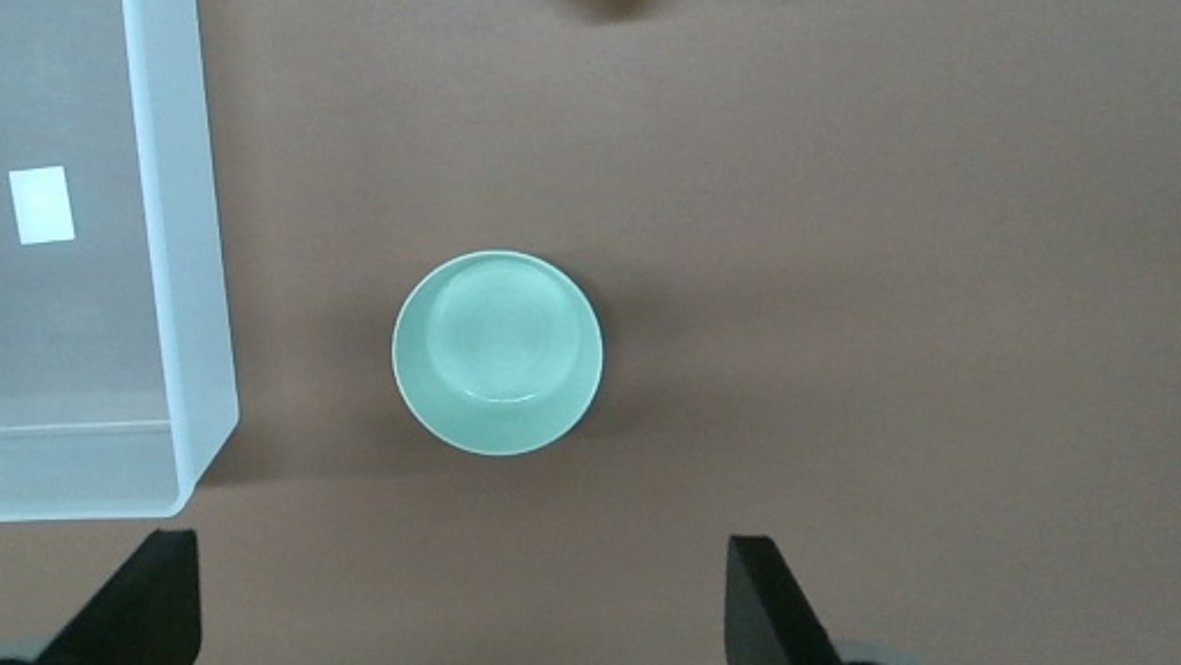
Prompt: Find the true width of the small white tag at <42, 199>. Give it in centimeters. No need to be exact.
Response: 4 centimeters

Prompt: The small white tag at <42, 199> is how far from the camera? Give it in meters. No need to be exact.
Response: 0.55 meters

